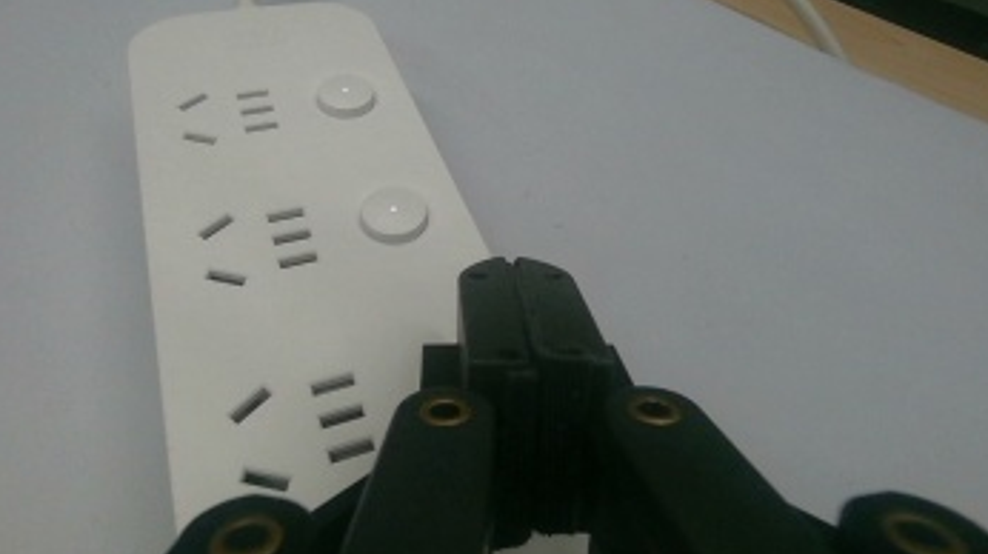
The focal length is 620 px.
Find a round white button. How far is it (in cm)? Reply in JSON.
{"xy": [395, 215], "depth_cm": 13.4}
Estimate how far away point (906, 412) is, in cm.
15.6
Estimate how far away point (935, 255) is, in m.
0.19
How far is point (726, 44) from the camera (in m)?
0.26
